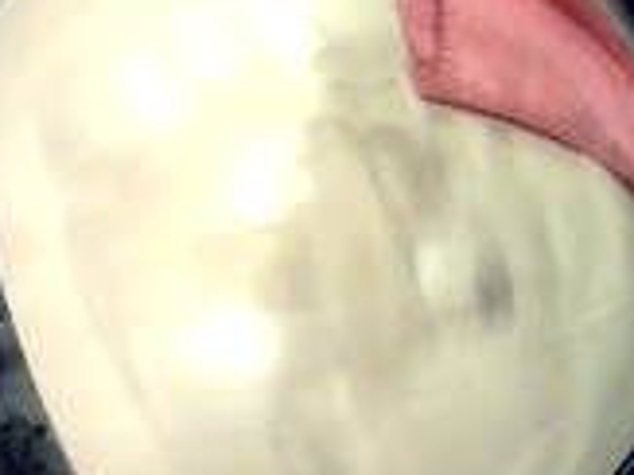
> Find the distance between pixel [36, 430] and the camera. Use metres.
The depth is 0.759 m.
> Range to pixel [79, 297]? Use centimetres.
The depth is 14.9 cm.
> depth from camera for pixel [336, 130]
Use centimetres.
That's 16.1 cm.
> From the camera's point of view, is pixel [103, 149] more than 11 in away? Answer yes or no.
No.
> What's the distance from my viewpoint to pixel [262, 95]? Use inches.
I'd say 6.3 in.
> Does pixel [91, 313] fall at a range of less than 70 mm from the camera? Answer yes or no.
No.
